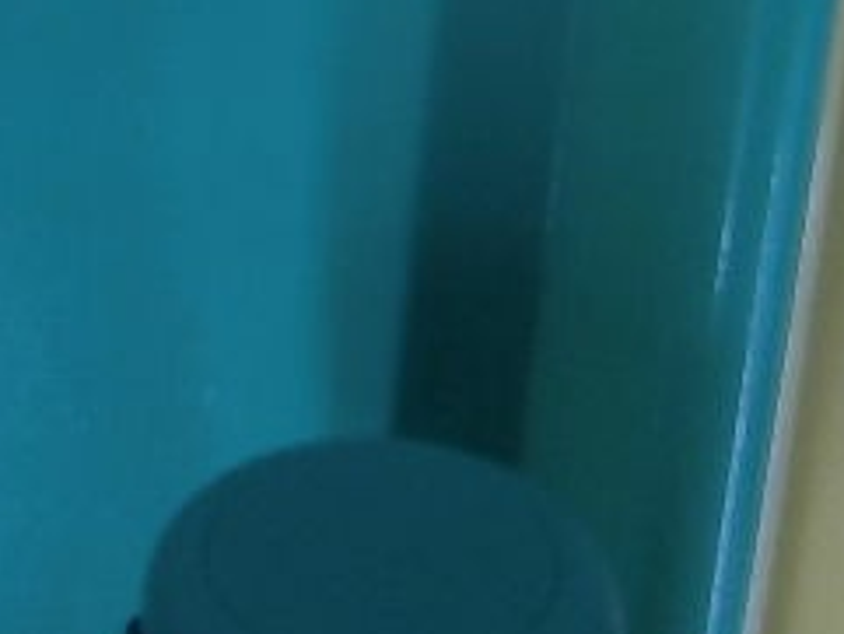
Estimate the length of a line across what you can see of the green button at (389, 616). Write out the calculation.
Physical size ≈ 3.9 cm
Endpoints: (141, 616), (618, 616)
Apparent size = 618 - 141 = 477 px
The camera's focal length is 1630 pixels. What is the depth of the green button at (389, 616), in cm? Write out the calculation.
Distance from the camera = focal length × physical size / apparent size = 1630 × 3.9 / 477 = 13.3 cm
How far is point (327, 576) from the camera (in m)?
0.136
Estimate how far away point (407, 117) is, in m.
0.188
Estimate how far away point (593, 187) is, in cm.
18.6
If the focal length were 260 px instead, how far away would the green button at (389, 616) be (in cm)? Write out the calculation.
Distance from the camera = focal length × physical size / apparent size = 260 × 3.9 / 477 = 2.1 cm
